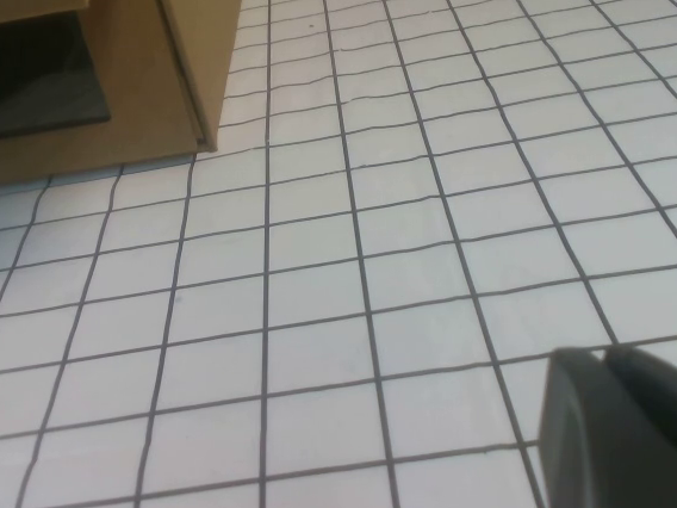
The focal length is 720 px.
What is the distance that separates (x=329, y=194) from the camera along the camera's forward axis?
410mm

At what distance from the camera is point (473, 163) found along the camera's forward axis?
0.412 meters

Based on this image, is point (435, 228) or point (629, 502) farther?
point (435, 228)

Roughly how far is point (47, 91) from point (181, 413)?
9.10 inches

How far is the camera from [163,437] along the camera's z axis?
11.58 inches

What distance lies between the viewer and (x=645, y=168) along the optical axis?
38.5 cm

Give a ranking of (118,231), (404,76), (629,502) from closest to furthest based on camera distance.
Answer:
(629,502) < (118,231) < (404,76)

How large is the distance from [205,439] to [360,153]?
213mm

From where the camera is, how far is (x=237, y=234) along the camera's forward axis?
39.4 cm

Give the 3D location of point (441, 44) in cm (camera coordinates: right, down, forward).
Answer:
(7.5, -15.4, 53.6)

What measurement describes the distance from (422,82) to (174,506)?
13.10 inches

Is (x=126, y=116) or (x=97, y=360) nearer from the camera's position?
(x=97, y=360)

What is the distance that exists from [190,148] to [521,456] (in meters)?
0.288

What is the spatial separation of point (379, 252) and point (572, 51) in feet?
0.764

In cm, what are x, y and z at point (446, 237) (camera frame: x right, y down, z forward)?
(5.5, -0.8, 36.6)

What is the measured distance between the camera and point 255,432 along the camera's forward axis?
289 millimetres

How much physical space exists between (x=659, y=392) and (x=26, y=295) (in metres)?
0.350

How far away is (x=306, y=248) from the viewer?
376mm

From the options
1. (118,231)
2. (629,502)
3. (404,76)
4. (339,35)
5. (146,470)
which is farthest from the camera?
(339,35)

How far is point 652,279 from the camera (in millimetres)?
323

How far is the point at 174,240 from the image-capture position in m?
0.398

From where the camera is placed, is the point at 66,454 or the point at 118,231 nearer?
the point at 66,454

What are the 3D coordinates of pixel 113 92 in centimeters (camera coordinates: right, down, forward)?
(-13.3, -9.6, 42.8)
